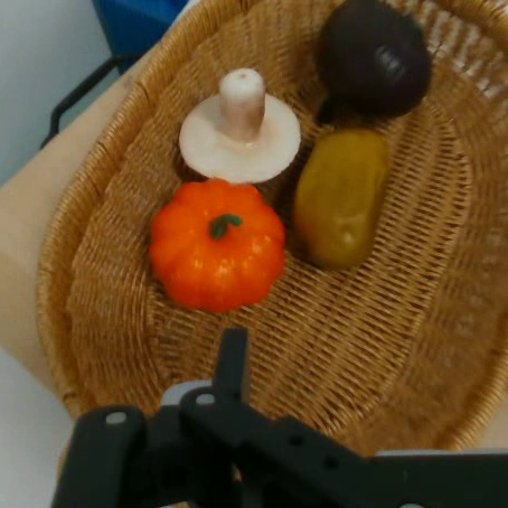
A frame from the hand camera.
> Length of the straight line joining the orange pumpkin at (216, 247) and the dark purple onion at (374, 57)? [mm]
~155 millimetres
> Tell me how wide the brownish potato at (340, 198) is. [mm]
~54 millimetres
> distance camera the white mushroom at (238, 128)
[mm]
~422 millimetres
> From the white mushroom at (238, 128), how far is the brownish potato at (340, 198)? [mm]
~78 millimetres
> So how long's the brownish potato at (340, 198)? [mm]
~91 millimetres
